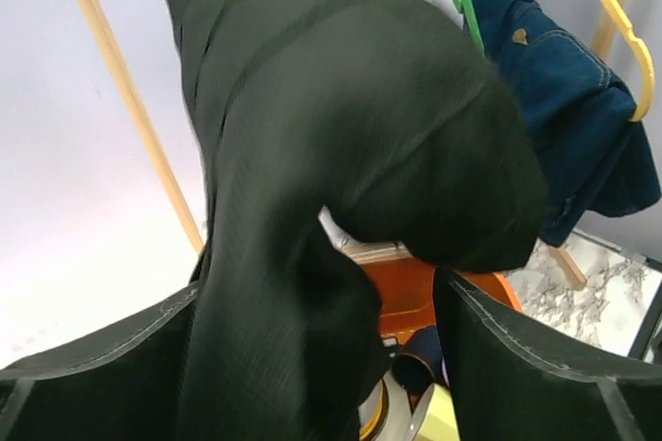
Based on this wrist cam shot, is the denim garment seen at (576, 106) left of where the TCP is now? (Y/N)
N
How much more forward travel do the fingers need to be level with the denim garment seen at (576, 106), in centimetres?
31.5
